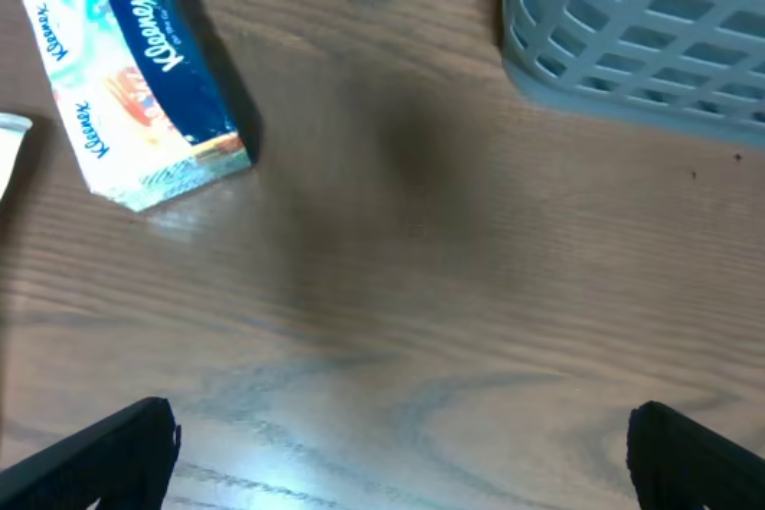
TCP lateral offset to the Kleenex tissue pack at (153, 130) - Left by 12 cm.
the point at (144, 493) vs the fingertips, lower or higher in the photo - Lower.
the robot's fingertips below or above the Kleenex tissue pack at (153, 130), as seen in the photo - Below.
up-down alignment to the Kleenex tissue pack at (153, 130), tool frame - Up by 3 cm.
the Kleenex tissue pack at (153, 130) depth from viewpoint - 22 cm.
